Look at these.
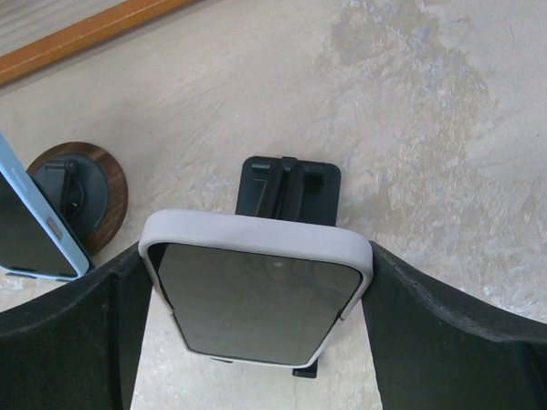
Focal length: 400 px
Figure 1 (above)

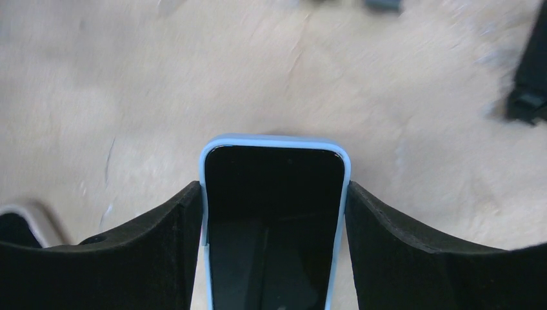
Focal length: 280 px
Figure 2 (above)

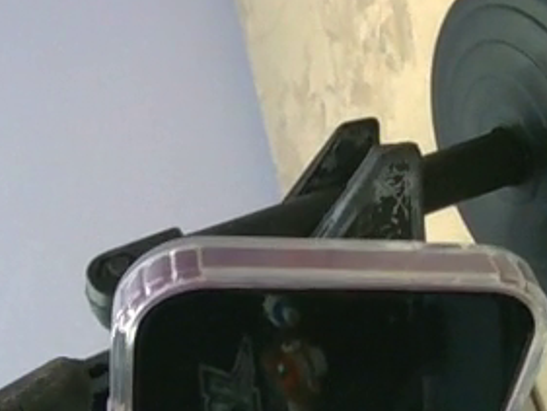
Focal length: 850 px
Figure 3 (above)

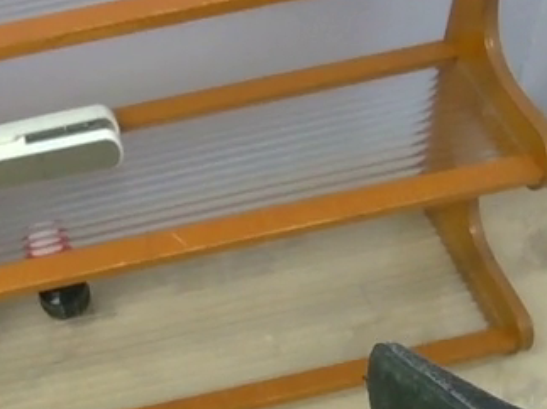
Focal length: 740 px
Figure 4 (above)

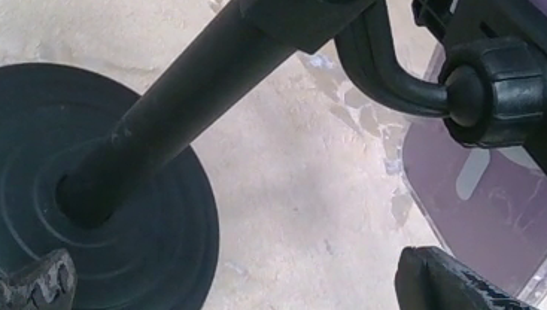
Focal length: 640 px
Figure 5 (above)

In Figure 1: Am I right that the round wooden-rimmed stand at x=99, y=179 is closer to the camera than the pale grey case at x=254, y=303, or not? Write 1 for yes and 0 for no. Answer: 0
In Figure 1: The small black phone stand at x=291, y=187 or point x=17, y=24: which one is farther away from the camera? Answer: point x=17, y=24
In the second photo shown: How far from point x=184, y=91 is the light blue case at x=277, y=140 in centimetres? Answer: 9.2
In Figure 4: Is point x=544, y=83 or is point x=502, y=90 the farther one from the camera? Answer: point x=544, y=83
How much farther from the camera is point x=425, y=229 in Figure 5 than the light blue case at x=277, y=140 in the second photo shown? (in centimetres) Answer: 20.2
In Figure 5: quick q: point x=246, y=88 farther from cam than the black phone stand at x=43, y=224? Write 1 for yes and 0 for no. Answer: 0
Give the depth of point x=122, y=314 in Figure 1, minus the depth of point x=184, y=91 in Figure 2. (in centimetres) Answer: -8.3
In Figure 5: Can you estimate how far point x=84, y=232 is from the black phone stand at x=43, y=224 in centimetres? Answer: 1.3
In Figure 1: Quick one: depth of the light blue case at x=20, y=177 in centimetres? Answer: 20.9
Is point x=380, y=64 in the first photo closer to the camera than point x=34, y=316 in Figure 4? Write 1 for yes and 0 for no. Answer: 1
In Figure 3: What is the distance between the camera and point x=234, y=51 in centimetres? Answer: 82.1
